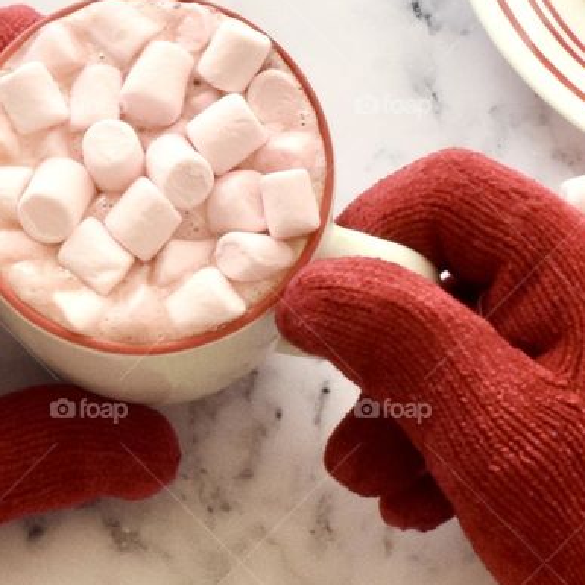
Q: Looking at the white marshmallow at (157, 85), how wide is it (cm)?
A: 1.4
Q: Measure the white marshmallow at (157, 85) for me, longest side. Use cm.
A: 2.0
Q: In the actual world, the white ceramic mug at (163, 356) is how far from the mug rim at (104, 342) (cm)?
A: 1.4
